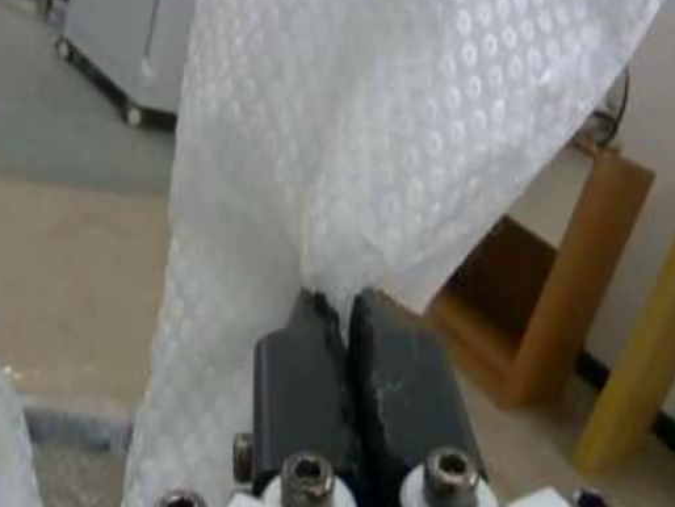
What's the camera's distance to point column 553, row 427 (metres)?
=> Roughly 1.43 m from the viewpoint.
Tell me which of point column 145, row 40 and point column 654, row 384 sits nearer to the lens.
=> Point column 654, row 384 is closest.
Tell me the distance between the camera and point column 611, row 411. Give it in metres.
=> About 1.32 m.
From point column 145, row 40, how far is point column 138, row 250 (metres)?
=> About 0.82 m.
I'm trying to figure out if point column 627, row 263 or point column 558, row 175 is closer to the camera. Which?
=> Point column 558, row 175 is nearer the lens.
camera to point column 138, row 250 distance pls
Give it in metres.
=> It's roughly 1.25 m from the lens.
